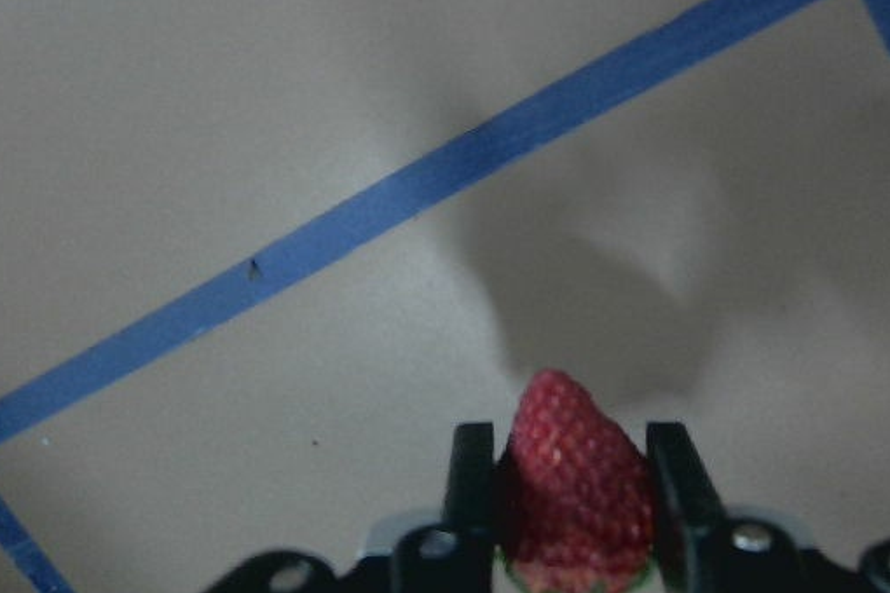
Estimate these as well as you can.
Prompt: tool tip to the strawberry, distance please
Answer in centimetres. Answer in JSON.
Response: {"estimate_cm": 2.7}

